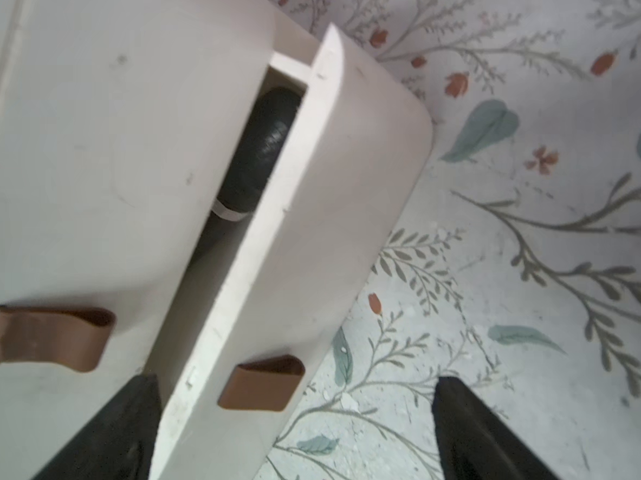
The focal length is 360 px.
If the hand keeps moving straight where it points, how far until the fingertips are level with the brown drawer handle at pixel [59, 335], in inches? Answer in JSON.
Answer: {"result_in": 1.2}
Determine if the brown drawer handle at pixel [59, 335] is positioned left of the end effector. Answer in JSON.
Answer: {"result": true}
